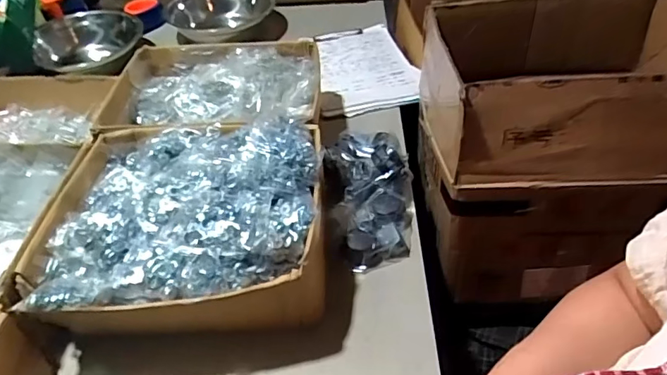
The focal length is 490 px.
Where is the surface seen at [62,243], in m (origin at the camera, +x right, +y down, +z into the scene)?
(-0.315, 0.065, 0.575)

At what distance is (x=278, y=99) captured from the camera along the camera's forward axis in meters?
0.75

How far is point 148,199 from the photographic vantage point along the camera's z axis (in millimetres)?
598

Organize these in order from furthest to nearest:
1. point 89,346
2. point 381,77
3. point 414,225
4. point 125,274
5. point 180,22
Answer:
point 180,22 → point 381,77 → point 414,225 → point 89,346 → point 125,274

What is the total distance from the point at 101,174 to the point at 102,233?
0.460 feet

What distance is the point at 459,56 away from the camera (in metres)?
0.83

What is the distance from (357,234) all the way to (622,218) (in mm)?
377

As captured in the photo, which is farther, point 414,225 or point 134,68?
point 134,68

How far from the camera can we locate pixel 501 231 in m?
0.73

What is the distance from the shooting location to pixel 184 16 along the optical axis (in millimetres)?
1172

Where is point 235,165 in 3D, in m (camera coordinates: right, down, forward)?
(-0.119, -0.027, 0.603)

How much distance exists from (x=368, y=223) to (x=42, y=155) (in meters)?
0.47

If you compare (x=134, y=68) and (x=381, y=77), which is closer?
(x=134, y=68)

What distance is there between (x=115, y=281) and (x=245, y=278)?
138 millimetres

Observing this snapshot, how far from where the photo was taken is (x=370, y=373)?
1.867 ft

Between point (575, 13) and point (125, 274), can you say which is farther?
point (575, 13)

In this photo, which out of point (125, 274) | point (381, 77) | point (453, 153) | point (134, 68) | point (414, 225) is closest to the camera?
point (125, 274)

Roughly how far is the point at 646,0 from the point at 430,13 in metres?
0.34

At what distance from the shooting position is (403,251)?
2.209 feet

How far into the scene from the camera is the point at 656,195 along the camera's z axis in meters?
0.67

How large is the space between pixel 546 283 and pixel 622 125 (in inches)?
11.39

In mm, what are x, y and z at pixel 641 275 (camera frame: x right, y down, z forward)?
(220, 63, 354)

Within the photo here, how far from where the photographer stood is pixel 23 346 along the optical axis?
0.53 meters
